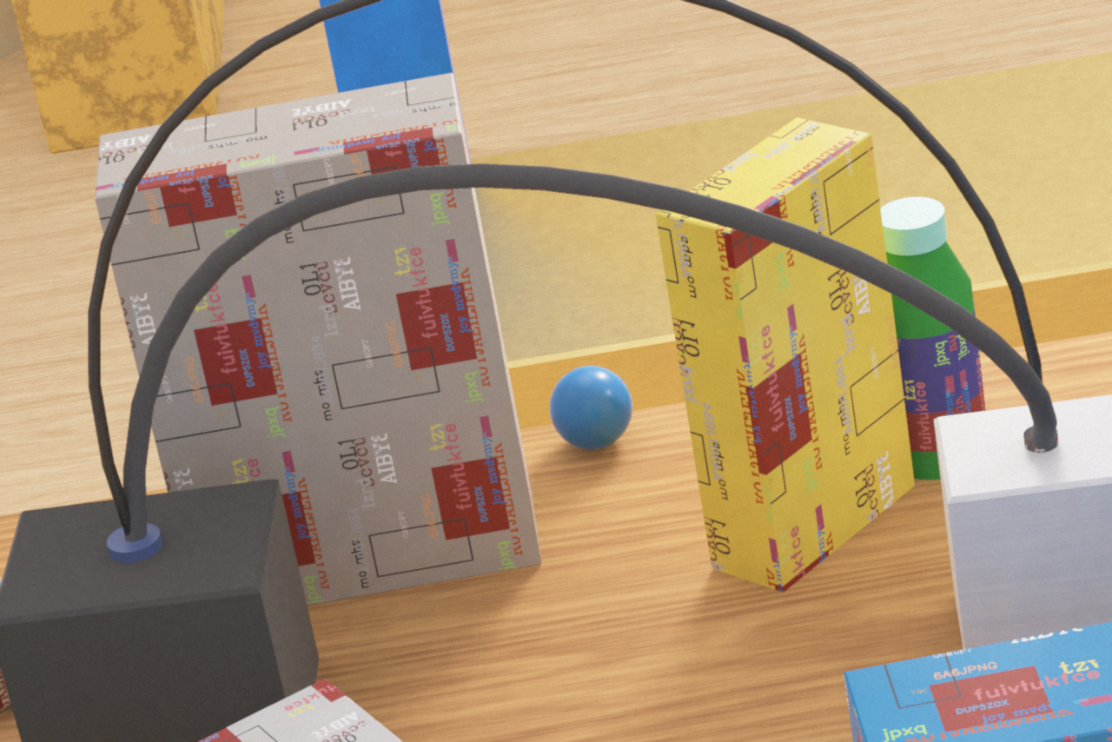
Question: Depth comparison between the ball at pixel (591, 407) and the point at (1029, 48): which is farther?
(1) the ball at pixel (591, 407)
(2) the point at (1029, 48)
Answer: (2)

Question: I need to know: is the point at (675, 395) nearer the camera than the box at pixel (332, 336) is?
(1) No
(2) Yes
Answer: (1)

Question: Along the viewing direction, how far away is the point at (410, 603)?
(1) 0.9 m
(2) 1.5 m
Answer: (2)

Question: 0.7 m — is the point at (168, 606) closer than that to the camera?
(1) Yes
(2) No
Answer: (2)

